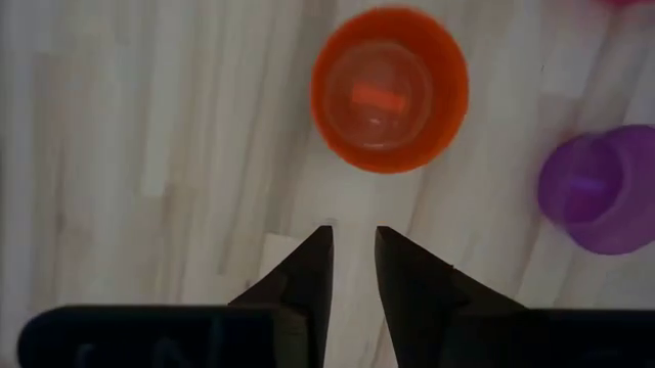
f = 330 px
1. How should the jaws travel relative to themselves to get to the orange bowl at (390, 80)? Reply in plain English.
4.0 cm to the right, 4.5 cm up and 19.6 cm forward to get there.
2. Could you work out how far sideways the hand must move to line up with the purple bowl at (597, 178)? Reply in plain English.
Close to 25.7 cm to the right.
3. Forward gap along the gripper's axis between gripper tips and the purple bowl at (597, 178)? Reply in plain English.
Roughly 21.7 cm ahead of the tips.
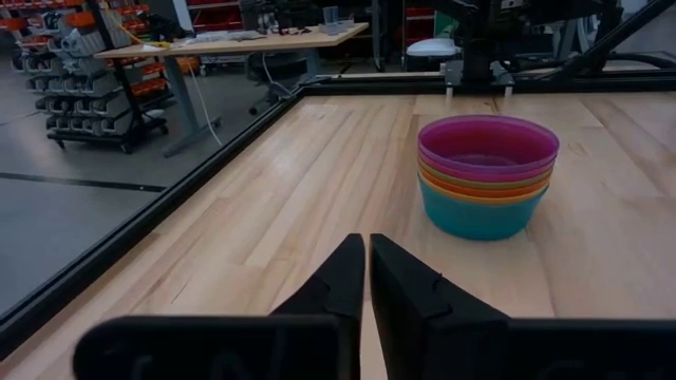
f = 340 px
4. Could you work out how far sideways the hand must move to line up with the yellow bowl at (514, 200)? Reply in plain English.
Close to 13.2 cm to the right.
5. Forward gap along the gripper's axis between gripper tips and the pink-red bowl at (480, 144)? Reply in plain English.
Roughly 25.7 cm ahead of the tips.
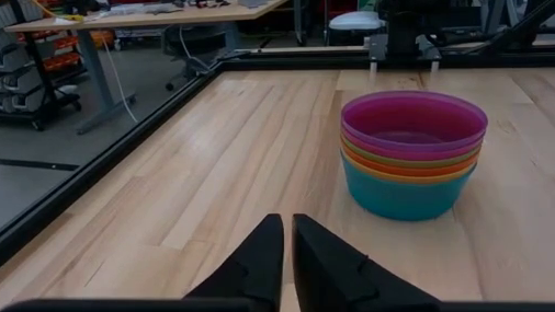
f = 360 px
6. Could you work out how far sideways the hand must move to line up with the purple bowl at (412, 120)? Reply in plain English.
Close to 14.1 cm to the right.
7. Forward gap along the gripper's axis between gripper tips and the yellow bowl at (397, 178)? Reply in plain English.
Roughly 17.1 cm ahead of the tips.
